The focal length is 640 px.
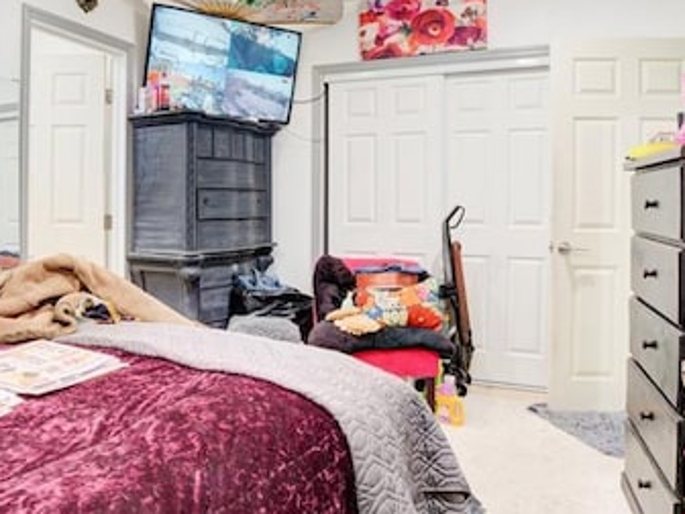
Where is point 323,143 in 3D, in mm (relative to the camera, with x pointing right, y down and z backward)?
(-147, -790, -4441)

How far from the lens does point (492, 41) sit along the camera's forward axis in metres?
4.04

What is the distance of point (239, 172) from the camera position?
395 cm

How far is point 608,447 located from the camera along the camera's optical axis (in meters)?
3.28

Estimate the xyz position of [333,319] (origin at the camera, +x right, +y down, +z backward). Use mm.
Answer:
(-65, 318, -3438)

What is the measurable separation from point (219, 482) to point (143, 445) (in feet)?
0.43

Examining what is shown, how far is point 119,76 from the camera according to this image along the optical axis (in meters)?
3.53

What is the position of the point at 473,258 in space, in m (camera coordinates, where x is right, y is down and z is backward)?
(0.81, -0.01, -4.29)

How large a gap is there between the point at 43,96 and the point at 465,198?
2.69 metres

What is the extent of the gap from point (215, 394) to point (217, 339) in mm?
445

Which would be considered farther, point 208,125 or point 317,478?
point 208,125

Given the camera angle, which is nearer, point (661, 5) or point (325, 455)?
point (325, 455)

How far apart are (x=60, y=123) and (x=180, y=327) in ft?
7.50

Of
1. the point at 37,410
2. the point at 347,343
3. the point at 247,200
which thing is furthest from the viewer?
the point at 247,200

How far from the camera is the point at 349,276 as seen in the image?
12.8 ft

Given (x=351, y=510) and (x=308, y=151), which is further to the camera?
(x=308, y=151)

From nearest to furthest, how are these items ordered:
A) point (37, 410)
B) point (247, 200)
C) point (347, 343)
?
point (37, 410) → point (347, 343) → point (247, 200)

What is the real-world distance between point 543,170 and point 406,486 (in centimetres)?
305

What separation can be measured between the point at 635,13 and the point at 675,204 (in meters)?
2.35

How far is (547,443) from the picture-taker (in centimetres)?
331

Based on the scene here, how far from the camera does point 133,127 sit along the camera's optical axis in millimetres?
3573

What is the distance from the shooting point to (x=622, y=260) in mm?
3780

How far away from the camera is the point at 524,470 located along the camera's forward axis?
2.98 meters
